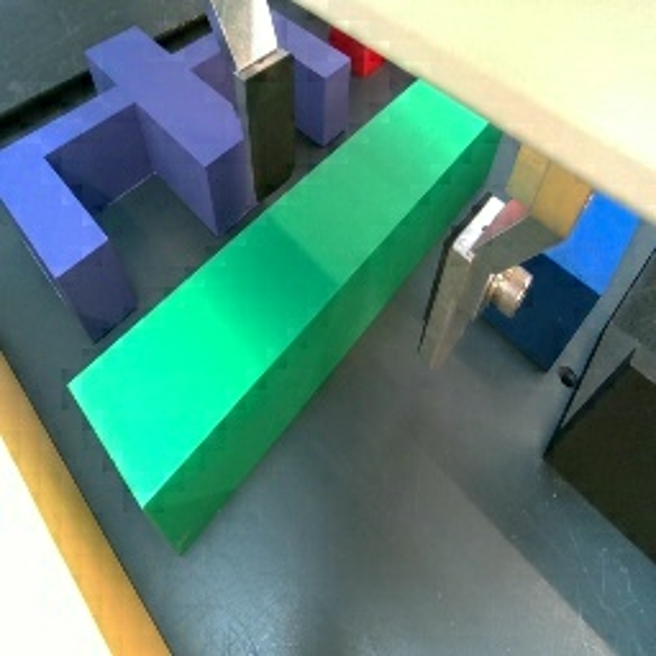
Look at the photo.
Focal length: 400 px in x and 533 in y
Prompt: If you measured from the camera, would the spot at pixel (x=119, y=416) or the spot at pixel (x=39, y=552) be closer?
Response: The spot at pixel (x=39, y=552)

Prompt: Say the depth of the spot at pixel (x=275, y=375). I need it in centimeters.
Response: 11.9 cm

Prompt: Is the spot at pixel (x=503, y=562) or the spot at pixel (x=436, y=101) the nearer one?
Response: The spot at pixel (x=503, y=562)

